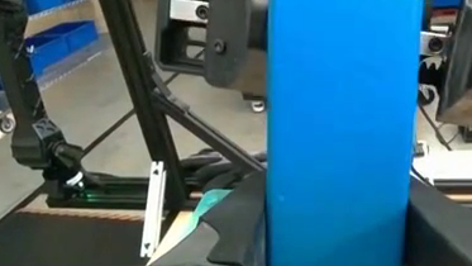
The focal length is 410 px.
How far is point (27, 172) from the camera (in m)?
2.639
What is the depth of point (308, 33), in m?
0.078
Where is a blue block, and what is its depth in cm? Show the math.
Location: (342, 28)
Edges: (268, 130), (413, 132)
Span in pixels = √((413 − 268)² + (132 − 130)²) = 145 px
Actual span ≈ 2.9 cm
Depth = focal length × actual span ÷ span in pixels = 410 × 2.9 ÷ 145 = 8.2 cm
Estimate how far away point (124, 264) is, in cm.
64.5
